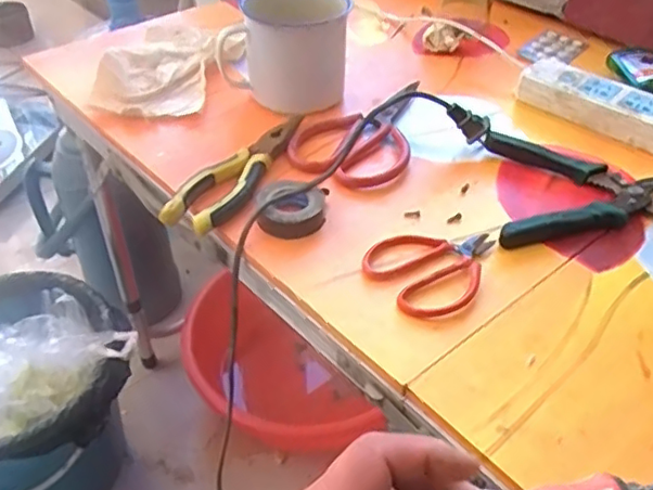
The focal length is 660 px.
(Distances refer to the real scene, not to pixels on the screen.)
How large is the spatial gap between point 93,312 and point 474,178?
0.528m

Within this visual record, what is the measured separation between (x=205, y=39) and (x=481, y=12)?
0.321 metres

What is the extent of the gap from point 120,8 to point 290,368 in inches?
26.56

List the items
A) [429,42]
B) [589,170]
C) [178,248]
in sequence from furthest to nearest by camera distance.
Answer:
[178,248], [429,42], [589,170]

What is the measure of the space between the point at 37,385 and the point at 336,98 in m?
0.511

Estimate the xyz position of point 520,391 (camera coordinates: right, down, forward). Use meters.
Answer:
(0.121, 0.092, 0.412)

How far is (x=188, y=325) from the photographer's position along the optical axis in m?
1.012

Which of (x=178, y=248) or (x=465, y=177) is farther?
(x=178, y=248)

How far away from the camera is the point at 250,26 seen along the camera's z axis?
1.986ft

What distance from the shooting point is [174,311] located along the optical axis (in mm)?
1148

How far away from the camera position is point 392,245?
510mm

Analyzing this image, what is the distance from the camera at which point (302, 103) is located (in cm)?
64.8

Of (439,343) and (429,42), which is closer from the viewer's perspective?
(439,343)

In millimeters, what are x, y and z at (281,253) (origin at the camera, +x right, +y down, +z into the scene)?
(-35, 6, 506)

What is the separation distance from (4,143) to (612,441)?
139.2cm

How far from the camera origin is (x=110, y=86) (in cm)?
65.6

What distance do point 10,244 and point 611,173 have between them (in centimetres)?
122.1

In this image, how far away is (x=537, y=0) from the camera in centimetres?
79.4

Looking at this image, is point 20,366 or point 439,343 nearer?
point 439,343

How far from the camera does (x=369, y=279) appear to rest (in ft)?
1.593

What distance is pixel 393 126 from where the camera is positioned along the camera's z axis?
621 mm

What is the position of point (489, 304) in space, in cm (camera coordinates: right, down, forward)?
(11.5, 4.2, 46.4)

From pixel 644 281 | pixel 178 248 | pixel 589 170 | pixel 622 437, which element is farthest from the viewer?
pixel 178 248
